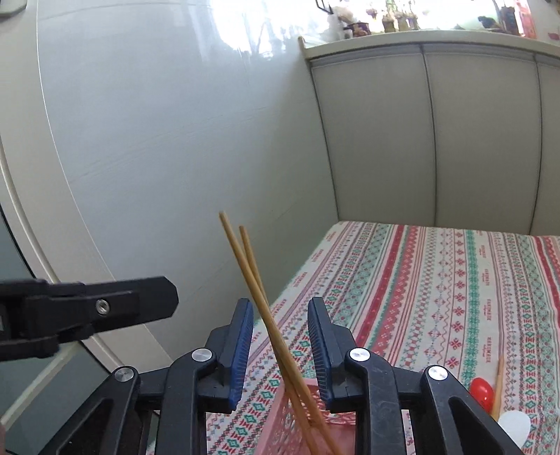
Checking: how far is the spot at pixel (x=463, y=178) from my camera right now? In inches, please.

Around 27 in.

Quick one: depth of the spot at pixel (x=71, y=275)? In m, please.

0.19 m, roughly.

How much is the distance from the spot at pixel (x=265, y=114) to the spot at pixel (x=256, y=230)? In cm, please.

Looks like 30 cm.

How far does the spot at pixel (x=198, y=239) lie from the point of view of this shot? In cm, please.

About 48 cm.

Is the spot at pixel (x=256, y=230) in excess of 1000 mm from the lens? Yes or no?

no

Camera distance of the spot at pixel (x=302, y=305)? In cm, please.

The spot at pixel (x=302, y=305) sits about 36 cm away.

